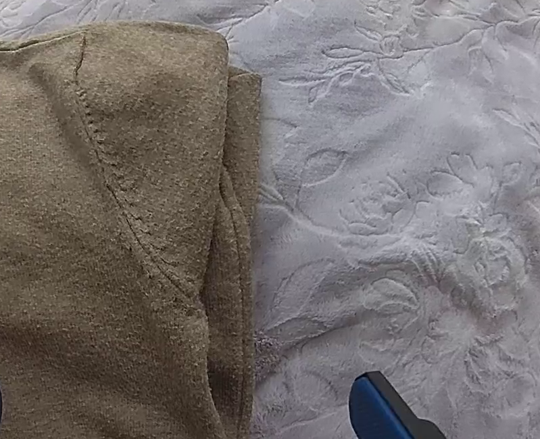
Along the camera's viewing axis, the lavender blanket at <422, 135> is two hundred thirty-six millimetres out.
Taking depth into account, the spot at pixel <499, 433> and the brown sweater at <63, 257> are two hundred seventy-three millimetres apart.
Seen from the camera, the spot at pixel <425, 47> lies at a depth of two hundred forty-eight millimetres.
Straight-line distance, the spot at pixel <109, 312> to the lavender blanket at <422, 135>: one hundred ninety-seven millimetres.
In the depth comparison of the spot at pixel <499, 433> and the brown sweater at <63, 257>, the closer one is the brown sweater at <63, 257>.
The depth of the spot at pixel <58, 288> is one hundred seventy-three millimetres.
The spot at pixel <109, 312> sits one hundred seventy-five millimetres from the camera.
